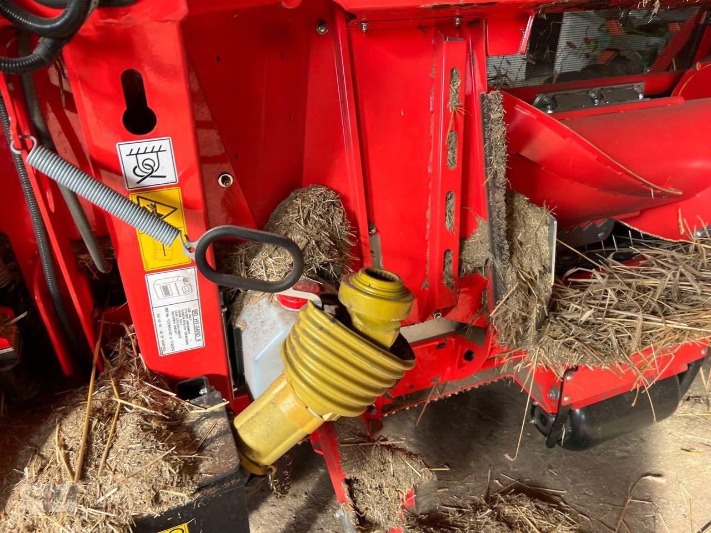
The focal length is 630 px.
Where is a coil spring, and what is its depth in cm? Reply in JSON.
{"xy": [101, 195], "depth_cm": 88.5}
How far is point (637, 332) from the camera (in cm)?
142.2
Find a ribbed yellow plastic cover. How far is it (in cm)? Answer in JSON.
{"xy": [337, 366], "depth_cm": 98.3}
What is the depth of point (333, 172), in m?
1.245
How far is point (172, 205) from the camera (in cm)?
98.8
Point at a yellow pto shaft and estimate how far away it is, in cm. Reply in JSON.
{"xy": [329, 367], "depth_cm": 98.6}
